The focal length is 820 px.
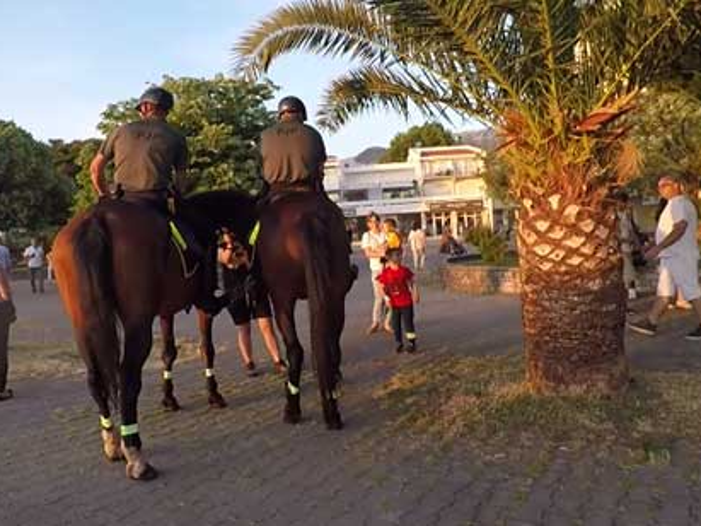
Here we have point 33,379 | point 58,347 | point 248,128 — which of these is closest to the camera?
point 33,379

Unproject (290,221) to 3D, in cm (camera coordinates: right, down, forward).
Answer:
(-43, -30, 584)

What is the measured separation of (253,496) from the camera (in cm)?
442

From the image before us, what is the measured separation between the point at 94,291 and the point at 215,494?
1.41 meters

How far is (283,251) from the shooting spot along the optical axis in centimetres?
584

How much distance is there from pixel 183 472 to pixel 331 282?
1.67m

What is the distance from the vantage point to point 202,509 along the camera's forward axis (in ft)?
13.9

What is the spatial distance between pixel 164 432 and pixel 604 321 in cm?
331

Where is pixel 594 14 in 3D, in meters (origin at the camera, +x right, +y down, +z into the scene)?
(1.78, -1.82, 6.11)

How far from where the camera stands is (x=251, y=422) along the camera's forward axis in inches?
242

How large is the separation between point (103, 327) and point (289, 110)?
2497 mm

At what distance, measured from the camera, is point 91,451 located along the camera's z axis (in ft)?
17.9

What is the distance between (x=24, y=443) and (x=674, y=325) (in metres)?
7.54

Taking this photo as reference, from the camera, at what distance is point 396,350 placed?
9185mm

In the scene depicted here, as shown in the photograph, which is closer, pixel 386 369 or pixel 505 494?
pixel 505 494

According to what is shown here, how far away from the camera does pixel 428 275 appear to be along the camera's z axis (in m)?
20.1

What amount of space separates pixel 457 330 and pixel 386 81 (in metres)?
4.49

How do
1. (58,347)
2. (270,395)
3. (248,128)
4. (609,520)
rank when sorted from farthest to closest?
(248,128)
(58,347)
(270,395)
(609,520)

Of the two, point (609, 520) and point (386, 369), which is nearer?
point (609, 520)

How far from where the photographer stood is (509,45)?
20.6 ft

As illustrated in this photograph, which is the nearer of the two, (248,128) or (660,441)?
(660,441)

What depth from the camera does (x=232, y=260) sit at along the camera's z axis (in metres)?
6.49

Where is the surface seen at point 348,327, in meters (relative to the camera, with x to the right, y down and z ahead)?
(-0.03, 0.91, 11.75)
